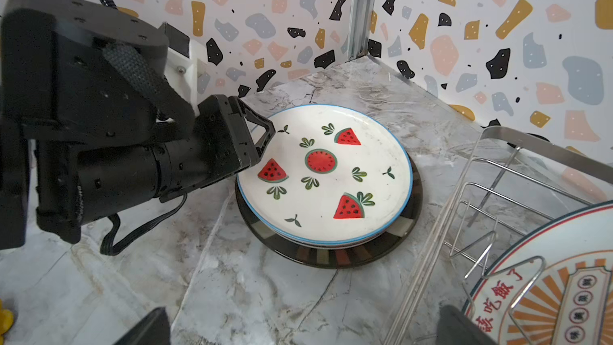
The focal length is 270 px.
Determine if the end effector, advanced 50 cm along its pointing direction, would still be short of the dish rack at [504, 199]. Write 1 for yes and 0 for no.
0
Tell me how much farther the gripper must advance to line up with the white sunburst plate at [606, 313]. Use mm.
44 mm
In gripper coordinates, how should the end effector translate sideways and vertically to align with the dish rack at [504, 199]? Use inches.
9.8 in to the right, then 3.8 in down
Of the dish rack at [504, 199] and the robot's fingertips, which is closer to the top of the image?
the dish rack at [504, 199]
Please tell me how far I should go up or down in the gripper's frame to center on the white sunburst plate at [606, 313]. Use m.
0.058 m down
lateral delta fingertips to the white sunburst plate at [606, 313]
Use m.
0.182 m to the right
